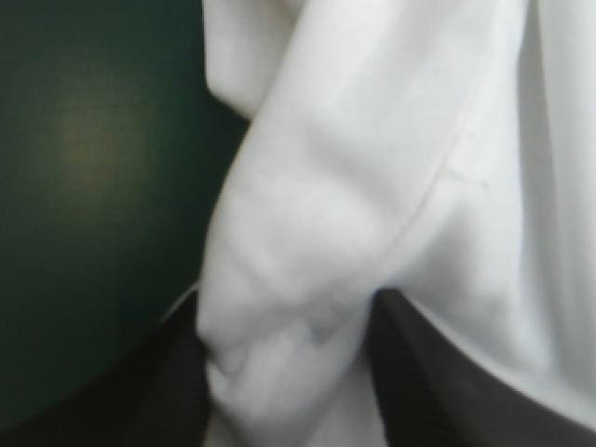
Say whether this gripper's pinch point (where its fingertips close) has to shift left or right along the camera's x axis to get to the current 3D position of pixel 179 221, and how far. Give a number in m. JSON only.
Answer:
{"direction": "left", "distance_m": 0.031}

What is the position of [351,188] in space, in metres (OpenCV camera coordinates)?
(0.014, -0.003, 0.113)

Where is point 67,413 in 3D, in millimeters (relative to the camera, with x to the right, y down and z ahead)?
(-32, 30, 66)

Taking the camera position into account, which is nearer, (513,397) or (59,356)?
(513,397)

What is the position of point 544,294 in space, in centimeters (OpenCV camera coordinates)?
(8.0, 3.0, 14.8)

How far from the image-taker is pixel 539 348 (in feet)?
0.487

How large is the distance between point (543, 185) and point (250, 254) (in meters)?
0.098

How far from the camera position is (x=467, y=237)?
12.8cm

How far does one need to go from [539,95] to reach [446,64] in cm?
4.1

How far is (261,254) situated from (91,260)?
0.047 meters

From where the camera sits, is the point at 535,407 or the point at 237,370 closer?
the point at 535,407

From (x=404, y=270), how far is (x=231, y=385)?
2.05 inches

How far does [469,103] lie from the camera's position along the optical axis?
12.6 cm

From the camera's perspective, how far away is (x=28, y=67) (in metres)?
0.107

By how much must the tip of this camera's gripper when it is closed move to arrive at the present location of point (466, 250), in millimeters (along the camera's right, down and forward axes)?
(46, -18, 9)

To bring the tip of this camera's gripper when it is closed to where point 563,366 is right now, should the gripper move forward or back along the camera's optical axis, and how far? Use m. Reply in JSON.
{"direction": "forward", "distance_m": 0.029}

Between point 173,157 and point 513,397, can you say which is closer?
point 513,397

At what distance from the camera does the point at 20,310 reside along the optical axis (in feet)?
0.404

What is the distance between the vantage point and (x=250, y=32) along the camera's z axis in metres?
0.112

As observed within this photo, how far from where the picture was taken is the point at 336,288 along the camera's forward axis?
0.366 feet

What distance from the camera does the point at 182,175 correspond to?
0.114 m

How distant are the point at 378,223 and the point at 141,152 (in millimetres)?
61

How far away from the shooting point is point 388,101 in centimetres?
11.5

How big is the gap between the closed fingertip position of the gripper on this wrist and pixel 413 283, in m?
0.032

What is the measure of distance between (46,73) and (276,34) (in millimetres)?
55
